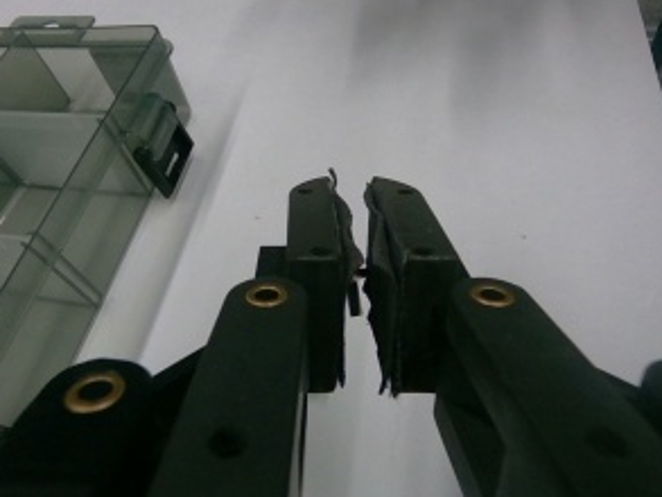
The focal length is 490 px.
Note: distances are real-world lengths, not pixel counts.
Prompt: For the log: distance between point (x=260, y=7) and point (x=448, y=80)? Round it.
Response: The distance separating point (x=260, y=7) and point (x=448, y=80) is roughly 11cm.

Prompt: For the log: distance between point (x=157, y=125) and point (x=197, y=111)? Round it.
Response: The distance separating point (x=157, y=125) and point (x=197, y=111) is roughly 5cm.

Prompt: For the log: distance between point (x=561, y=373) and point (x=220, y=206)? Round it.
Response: The distance separating point (x=561, y=373) and point (x=220, y=206) is roughly 15cm.

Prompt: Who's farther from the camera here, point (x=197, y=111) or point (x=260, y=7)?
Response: Between point (x=197, y=111) and point (x=260, y=7), the one lying at greater depth is point (x=260, y=7).

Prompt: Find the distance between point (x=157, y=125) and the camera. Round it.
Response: Point (x=157, y=125) is at a depth of 17cm.

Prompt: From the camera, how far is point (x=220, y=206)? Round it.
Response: The range from the camera to point (x=220, y=206) is 19cm.

